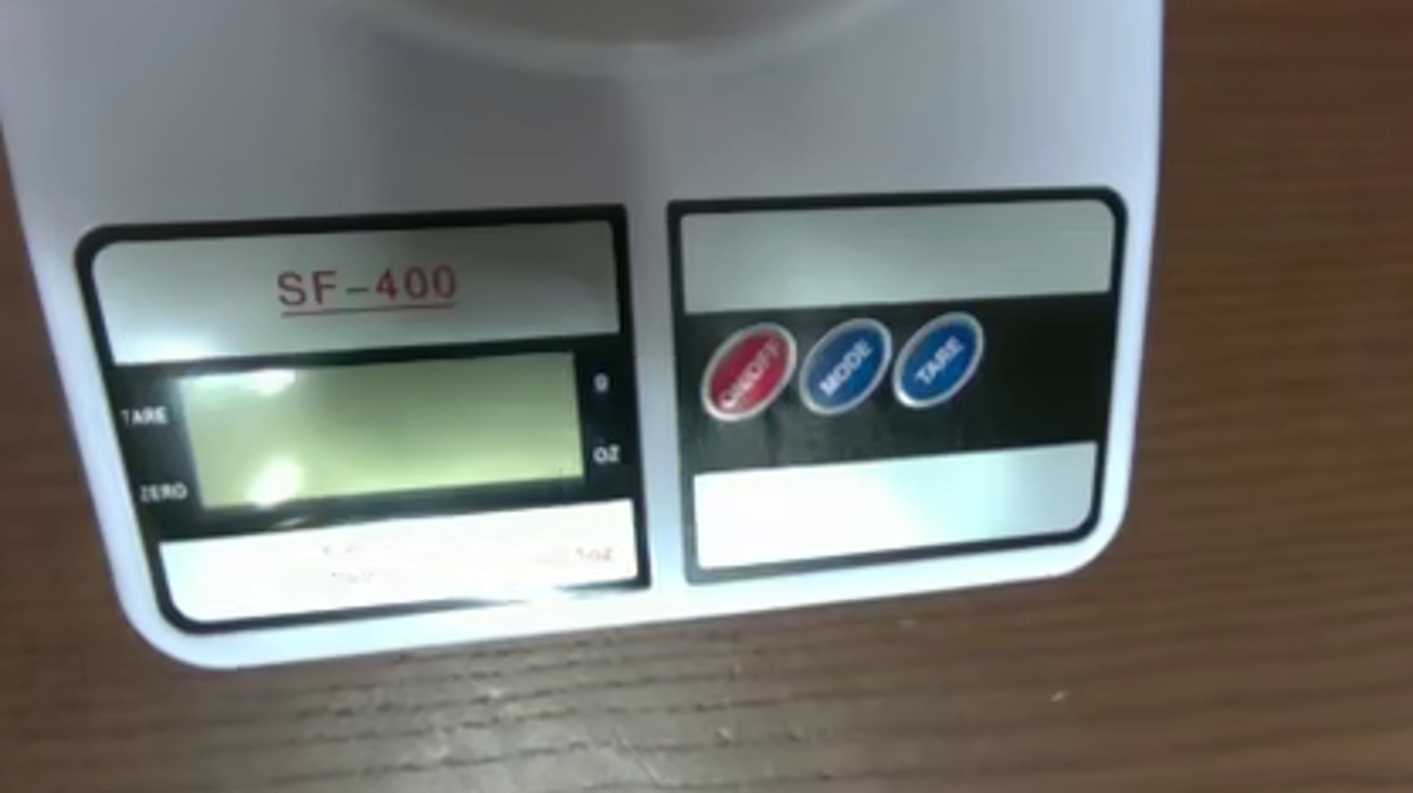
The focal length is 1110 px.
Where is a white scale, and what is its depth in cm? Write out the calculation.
Position in the image: (570, 79)
Edge pixels: (42, 298), (1147, 298)
Size in the image = 1147 − 42 = 1105 px
Physical size ≈ 15.1 cm
Distance from the camera = focal length × physical size ÷ size in the image = 1110 × 15.1 ÷ 1105 = 15.2 cm
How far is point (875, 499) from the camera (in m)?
0.170
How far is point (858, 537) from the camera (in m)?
0.171
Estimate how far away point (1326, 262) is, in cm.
19.6
